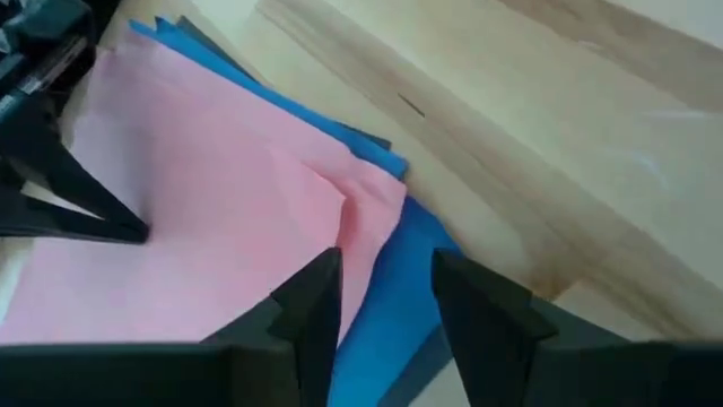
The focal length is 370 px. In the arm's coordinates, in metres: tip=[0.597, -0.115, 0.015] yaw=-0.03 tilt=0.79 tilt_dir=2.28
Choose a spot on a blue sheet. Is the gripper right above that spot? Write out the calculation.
Blue sheet: pixel (398, 318)
Where the gripper would land: (414, 267)
Offset right in the picture: about -0.007 m
Offset up in the picture: about -0.016 m
Picture right, in the arm's axes = (cos(yaw), sin(yaw)) = (cos(-0.03), sin(-0.03)) = (1.000, -0.030)
Picture up, in the arm's axes = (-sin(yaw), cos(yaw)) = (0.030, 1.000)
Move = offset right * picture right + offset up * picture up = -0.007 * (1.000, -0.030) + (-0.016) * (0.030, 1.000) = (-0.007, -0.016) m
Goal = tip + move = (0.597, -0.115) + (-0.007, -0.016) = (0.590, -0.131) m
Length of the move = sqrt((-0.007)^2 + (-0.016)^2) = 0.017 m
Lined up (within 0.02 m)? 0.017 < 0.02, so yes
